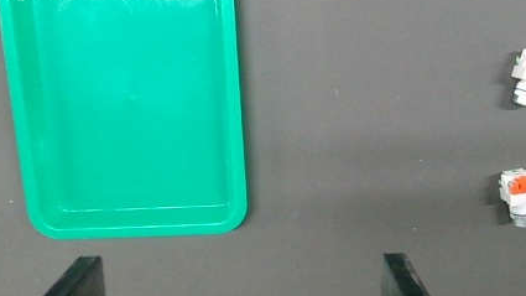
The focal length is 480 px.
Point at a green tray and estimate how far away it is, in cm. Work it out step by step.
Pixel: (120, 51)
Edge pixels: (12, 100), (238, 85)
Apparent size = √((238 − 12)² + (100 − 85)²) = 226 px
Physical size ≈ 26.2 cm
Depth = focal length × physical size ÷ apparent size = 480 × 26.2 ÷ 226 = 55.6 cm
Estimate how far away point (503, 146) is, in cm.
57.2
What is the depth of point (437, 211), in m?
0.587
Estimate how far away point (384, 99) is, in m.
0.566
